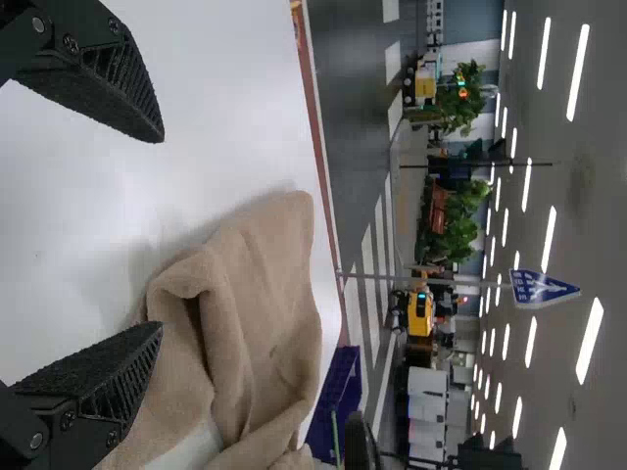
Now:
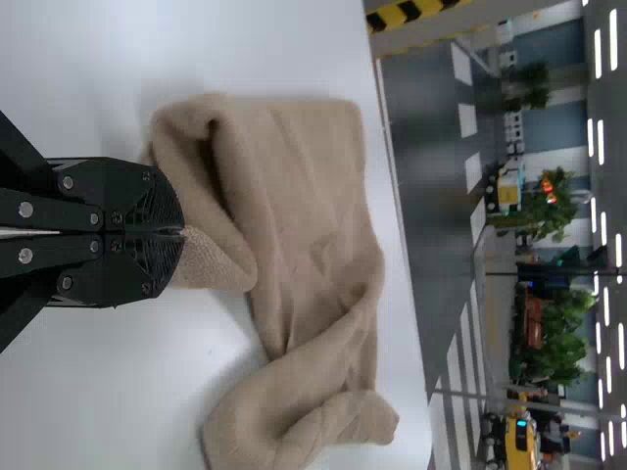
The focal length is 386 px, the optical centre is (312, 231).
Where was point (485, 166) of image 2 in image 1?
[404, 57]
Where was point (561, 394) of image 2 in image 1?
[455, 269]
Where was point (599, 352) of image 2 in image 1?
[487, 234]
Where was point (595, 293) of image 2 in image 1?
[490, 182]
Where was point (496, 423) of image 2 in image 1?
[401, 297]
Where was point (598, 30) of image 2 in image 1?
out of view
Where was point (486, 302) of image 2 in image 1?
[398, 193]
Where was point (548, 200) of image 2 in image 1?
[460, 94]
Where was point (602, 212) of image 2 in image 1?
[505, 108]
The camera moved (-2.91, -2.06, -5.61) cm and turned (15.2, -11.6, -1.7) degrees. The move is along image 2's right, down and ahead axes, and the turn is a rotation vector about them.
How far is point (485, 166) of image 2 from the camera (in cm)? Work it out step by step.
Match in image 1: (404, 57)
Lens distortion: small
With the camera's turn undone = (404, 57) rotated by (-15.2, 11.6, 1.7) degrees = (485, 166)
Parallax in x = 485 − 485 = 0 px, too small to triangulate
Depth by eye ≈ 845.8 cm
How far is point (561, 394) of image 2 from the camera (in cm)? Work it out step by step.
Match in image 1: (455, 269)
Lens distortion: small
With the camera's turn undone = (455, 269) rotated by (-15.2, 11.6, 1.7) degrees = (564, 395)
Parallax in x = 564 − 561 = 3 px, too small to triangulate
Depth by eye ≈ 1021.3 cm
